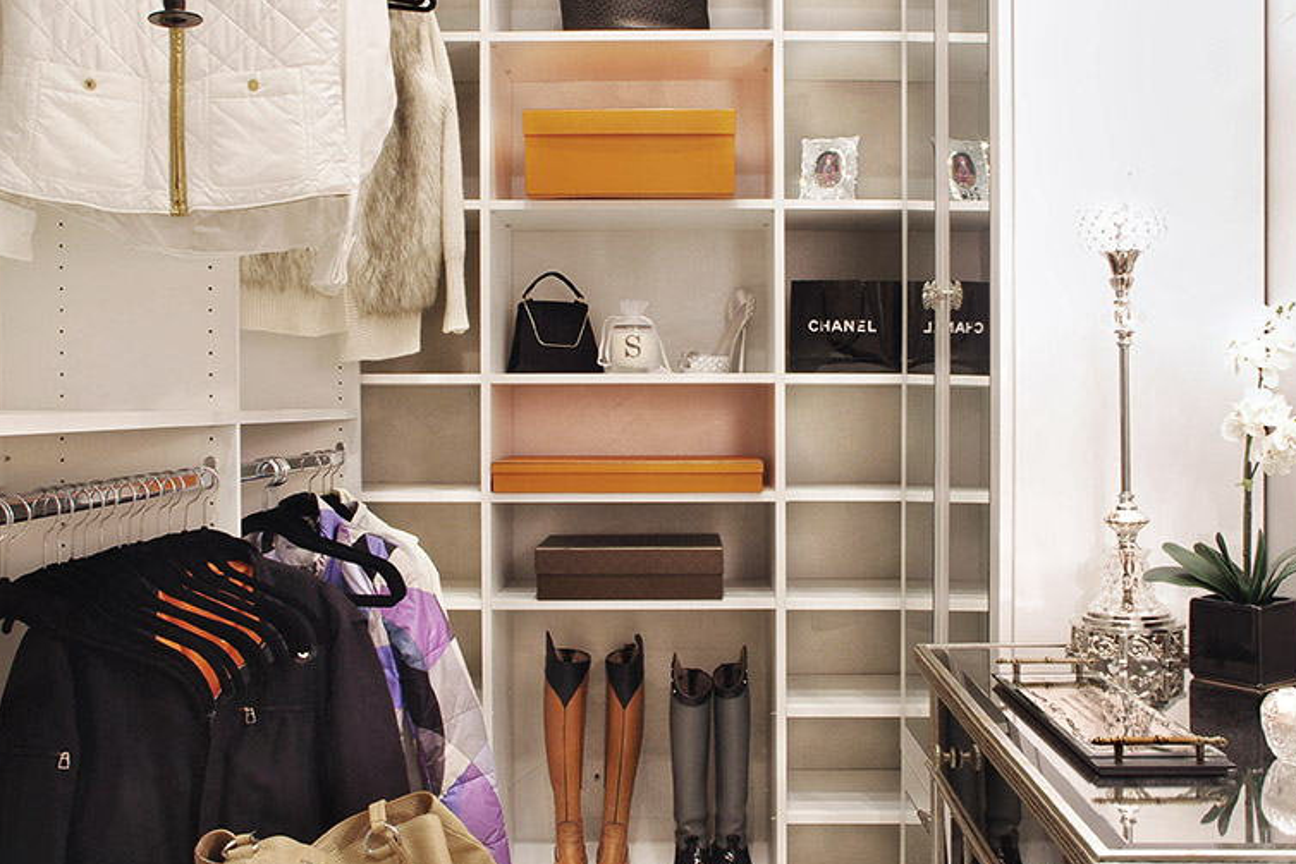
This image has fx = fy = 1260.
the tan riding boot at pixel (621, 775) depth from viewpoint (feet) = 8.7
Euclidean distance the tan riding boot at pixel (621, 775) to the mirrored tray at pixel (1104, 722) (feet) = 4.3
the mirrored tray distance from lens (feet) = 5.2
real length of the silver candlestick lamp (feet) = 2.4
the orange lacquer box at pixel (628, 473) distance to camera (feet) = 8.2
